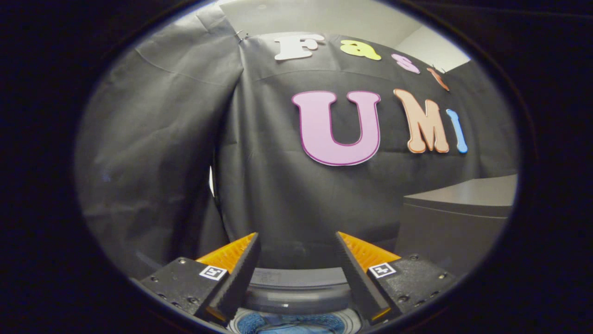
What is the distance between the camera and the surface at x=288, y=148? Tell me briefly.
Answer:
About 13.4 inches from the camera.
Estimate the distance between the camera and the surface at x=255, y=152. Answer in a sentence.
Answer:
The camera is 13.4 inches from the surface at x=255, y=152.
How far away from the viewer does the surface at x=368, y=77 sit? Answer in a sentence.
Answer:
The surface at x=368, y=77 sits about 13.4 inches away.
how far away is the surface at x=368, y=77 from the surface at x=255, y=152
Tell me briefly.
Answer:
Looks like 16.5 inches.
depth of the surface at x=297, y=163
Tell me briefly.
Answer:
Estimated at 13.2 inches.
